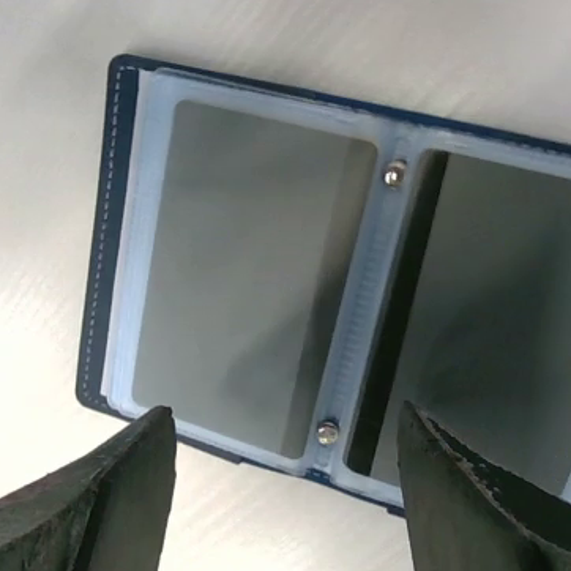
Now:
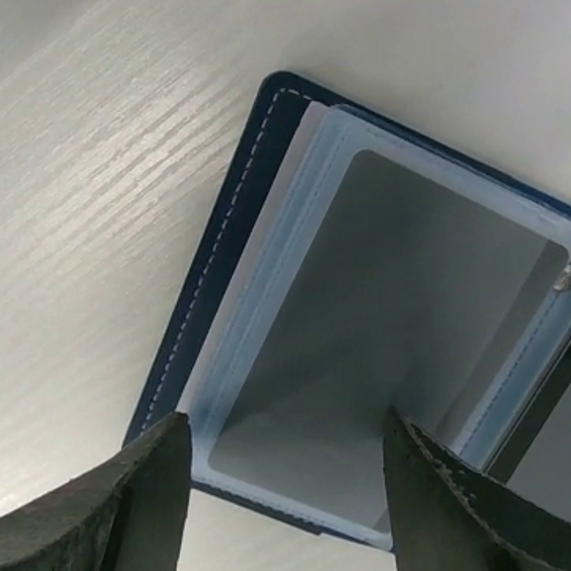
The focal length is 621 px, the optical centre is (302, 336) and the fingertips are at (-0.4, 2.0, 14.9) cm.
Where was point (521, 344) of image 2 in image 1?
[359, 245]
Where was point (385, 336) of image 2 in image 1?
[238, 259]
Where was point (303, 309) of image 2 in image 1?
[169, 248]
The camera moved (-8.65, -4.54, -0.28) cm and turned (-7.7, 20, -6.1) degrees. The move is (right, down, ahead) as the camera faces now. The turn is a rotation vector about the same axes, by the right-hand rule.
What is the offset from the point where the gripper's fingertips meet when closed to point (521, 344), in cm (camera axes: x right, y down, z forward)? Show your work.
Match in image 1: (359, 245)
Lens distortion: small
With the camera's turn undone = (359, 245) rotated by (7.7, -20, 6.1) degrees = (152, 148)
Shift in x = 152 - 521 = -369 px
Pixels from centre = 152 - 302 = -150 px
Depth = (focal length * move right - pixels from centre * move ahead) / shift = (621 * (-8.65) - (-150) * (-0.28)) / (-369) = (-5371.65 - 42) / (-369) = -5413.65 / (-369) = 14.7 cm
Right of the camera = (x - centre x) * depth / focal length = (521 - 302) * 14.7 / 621 = 5.2 cm
Down from the camera = (y - centre y) * depth / focal length = (344 - 336) * 14.7 / 621 = 0.2 cm
Offset = (right, down, depth) - fingertips = (5.2, 0.2, 14.7) - (-0.4, 2.0, 14.9) = (5.6, -1.8, -0.2) cm
Between the fingers? no
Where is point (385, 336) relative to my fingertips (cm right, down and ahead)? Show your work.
Match in image 1: (238, 259)
Lens distortion: small
With the camera's turn undone = (238, 259) rotated by (7.7, -20, 6.1) degrees = (10, 139)
Shift in x = 10 - 385 = -375 px
Pixels from centre = 10 - 302 = -292 px
Depth = (focal length * move right - pixels from centre * move ahead) / shift = (621 * (-8.65) - (-292) * (-0.28)) / (-375) = (-5371.65 - 81.76) / (-375) = -5453.41 / (-375) = 14.5 cm
Right of the camera = (x - centre x) * depth / focal length = (385 - 302) * 14.5 / 621 = 1.9 cm
Down from the camera = (y - centre y) * depth / focal length = (336 - 336) * 14.5 / 621 = 0.0 cm
Offset = (right, down, depth) - fingertips = (1.9, 0.0, 14.5) - (-0.4, 2.0, 14.9) = (2.3, -2.0, -0.4) cm
Between the fingers? maybe
